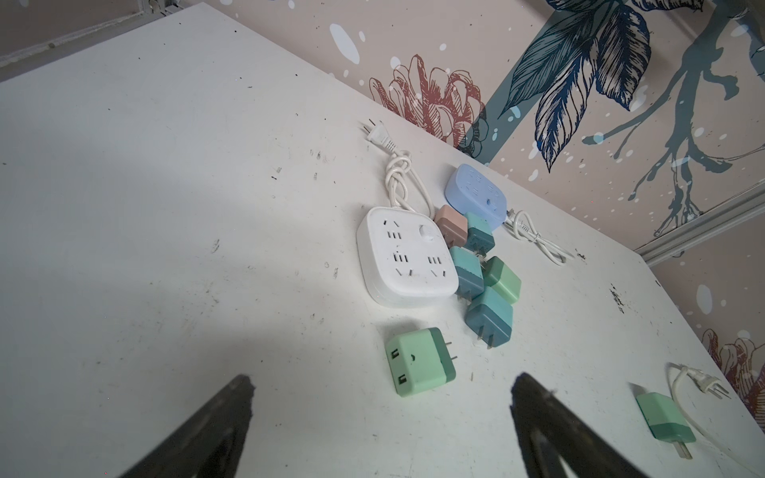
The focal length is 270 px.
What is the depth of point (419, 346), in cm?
21.6
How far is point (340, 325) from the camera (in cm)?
22.3
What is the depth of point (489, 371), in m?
0.269
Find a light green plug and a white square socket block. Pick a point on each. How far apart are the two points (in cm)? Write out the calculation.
Light green plug: at (417, 361), depth ~ 20.7 cm
White square socket block: at (403, 256), depth ~ 25.8 cm
Offset across the image ~ 7.2 cm
Depth offset = 25.8 - 20.7 = 5.1 cm
Straight-line distance = sqrt(offset across the image**2 + depth offset**2) = sqrt(7.2**2 + 5.1**2) = 8.8 cm
